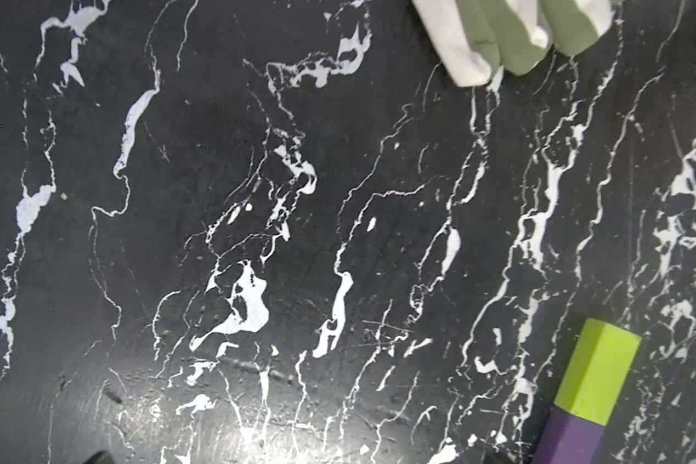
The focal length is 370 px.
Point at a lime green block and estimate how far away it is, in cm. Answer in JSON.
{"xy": [603, 356], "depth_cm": 23.8}
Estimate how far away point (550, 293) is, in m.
0.245
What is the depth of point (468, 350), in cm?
24.1
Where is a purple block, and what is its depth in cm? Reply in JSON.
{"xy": [570, 439], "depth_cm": 24.0}
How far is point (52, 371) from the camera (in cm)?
20.7
